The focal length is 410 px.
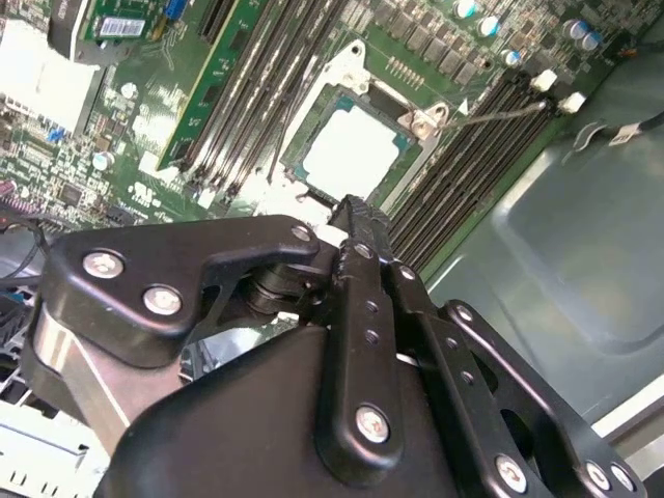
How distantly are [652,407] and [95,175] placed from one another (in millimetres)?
281

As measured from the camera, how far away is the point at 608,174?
18.8 cm

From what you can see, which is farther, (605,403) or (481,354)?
(605,403)

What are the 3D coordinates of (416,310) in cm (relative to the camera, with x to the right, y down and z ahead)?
(2.3, 1.7, 11.0)

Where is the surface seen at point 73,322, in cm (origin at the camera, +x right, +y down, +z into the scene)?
(-4.1, 1.2, 6.5)

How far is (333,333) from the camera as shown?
82mm

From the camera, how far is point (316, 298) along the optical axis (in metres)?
0.115

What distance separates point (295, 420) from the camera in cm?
6.4

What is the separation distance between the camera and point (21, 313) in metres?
0.228

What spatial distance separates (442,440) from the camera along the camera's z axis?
2.92 inches

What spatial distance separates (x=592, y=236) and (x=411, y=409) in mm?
145

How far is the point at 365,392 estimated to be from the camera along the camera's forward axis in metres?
0.067

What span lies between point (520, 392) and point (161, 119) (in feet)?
0.719

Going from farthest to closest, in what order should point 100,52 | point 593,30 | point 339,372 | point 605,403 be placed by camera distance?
point 593,30
point 100,52
point 605,403
point 339,372

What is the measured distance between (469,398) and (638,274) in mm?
114

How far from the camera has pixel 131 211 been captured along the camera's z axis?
0.255m

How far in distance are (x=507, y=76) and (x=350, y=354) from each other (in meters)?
0.197

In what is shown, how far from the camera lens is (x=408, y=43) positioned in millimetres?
204

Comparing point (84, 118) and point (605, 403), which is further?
point (84, 118)

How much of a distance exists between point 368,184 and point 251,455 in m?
0.194

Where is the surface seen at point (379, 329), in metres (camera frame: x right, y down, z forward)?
(0.010, 0.017, 0.085)

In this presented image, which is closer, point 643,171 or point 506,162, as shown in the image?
point 643,171

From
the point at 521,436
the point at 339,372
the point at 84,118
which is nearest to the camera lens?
the point at 339,372
